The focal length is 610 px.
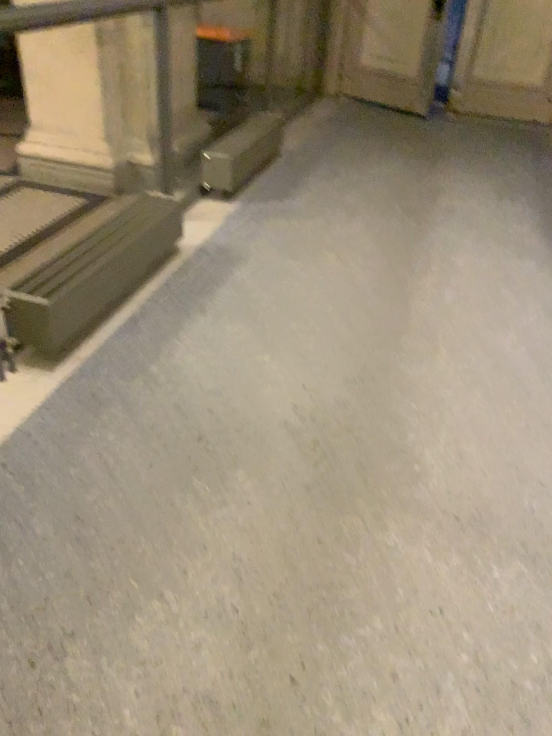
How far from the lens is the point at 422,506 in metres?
1.98

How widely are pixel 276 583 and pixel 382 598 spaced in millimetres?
294

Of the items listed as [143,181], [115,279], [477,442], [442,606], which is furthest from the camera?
[143,181]

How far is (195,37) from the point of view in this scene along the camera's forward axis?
410 centimetres

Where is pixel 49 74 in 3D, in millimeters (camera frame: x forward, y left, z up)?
(3801, 1411, 1781)

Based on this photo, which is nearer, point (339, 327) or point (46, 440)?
point (46, 440)

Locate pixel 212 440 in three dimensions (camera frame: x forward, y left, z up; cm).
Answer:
(217, 22, -28)

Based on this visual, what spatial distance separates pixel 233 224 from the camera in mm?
3865

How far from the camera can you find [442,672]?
1.50 metres

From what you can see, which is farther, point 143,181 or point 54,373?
point 143,181

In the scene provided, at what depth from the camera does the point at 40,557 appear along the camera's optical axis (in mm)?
1697

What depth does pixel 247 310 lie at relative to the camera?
2.97m

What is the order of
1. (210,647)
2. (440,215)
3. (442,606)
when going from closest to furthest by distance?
(210,647)
(442,606)
(440,215)

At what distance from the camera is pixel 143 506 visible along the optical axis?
189cm

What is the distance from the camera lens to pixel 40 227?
12.2ft

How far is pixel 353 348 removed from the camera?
276 centimetres

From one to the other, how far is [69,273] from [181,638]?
2.02 meters

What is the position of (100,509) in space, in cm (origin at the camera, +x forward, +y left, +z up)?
(186, 53, -45)

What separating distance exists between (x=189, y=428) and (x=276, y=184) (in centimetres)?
284

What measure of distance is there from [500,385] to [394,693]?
1.50m

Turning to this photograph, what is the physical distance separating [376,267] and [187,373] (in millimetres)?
1519

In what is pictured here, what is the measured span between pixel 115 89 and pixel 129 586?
3.16 meters
